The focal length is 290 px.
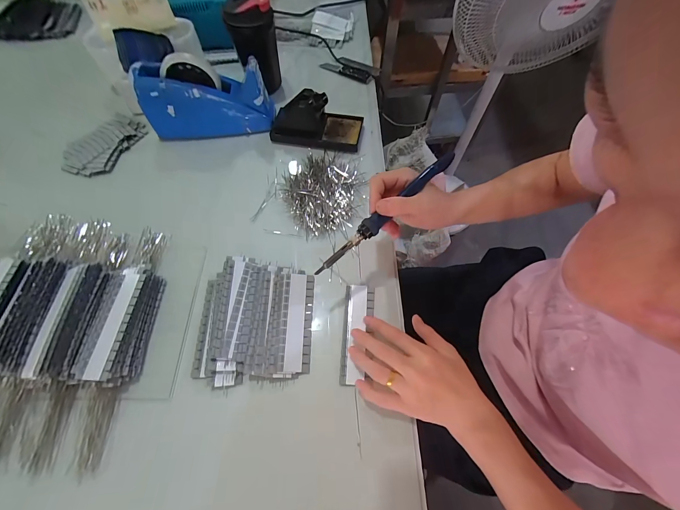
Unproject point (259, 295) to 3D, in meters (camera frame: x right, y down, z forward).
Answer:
(-0.107, 0.054, 0.386)

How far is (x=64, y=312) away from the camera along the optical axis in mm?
340

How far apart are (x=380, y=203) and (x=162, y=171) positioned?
1.285 ft

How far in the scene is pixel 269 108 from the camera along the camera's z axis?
52.6 centimetres

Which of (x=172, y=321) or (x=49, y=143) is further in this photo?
(x=49, y=143)

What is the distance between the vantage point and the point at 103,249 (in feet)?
1.37

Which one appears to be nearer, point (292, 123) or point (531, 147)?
point (292, 123)

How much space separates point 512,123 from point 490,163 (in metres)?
0.23

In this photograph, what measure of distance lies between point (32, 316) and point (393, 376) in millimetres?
429

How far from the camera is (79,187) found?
0.49m

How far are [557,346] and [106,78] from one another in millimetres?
816

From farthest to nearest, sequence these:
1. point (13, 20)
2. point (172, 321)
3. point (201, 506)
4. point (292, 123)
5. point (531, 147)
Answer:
point (531, 147) > point (13, 20) > point (292, 123) > point (172, 321) > point (201, 506)

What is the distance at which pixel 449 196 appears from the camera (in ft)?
1.19

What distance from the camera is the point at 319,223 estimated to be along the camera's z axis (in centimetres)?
44.5

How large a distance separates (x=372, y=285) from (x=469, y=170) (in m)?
1.52

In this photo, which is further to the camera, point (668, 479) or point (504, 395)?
point (504, 395)

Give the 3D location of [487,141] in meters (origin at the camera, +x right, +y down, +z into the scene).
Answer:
(0.783, -0.604, 1.538)

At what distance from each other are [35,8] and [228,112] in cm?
59.1

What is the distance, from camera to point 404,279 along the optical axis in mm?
619

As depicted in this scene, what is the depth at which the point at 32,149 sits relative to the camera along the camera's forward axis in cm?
57.3

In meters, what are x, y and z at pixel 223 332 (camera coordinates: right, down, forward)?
(-0.142, 0.095, 0.353)

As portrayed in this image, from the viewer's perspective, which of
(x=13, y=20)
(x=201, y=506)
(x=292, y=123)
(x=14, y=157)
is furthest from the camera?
(x=13, y=20)

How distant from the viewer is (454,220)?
379 millimetres
